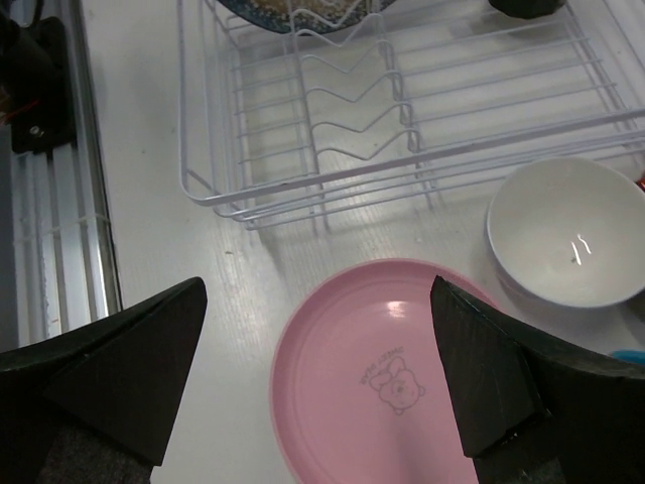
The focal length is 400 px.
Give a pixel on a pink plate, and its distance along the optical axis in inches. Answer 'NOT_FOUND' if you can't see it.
<383, 383>, 12.5 inches

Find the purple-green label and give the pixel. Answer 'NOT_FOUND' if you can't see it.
NOT_FOUND

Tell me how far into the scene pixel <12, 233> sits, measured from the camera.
16.2 inches

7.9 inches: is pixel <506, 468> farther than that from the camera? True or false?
False

